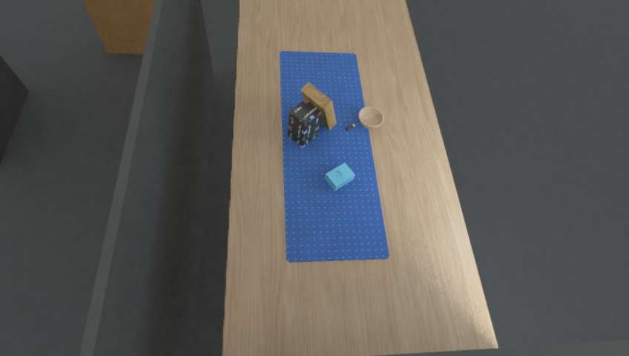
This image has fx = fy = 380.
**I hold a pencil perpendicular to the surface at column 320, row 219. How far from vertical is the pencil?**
0 degrees.

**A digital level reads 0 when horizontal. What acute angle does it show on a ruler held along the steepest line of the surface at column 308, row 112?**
0 degrees.

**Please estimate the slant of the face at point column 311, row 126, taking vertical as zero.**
0 degrees.

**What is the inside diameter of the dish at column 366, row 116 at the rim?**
2.6 in.

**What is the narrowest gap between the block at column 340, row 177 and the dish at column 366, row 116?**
5.6 in.

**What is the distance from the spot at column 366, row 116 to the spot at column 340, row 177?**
9.3 in.

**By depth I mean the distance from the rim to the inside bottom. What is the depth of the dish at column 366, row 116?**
0.8 in.

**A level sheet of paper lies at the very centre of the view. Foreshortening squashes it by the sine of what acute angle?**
60 degrees.

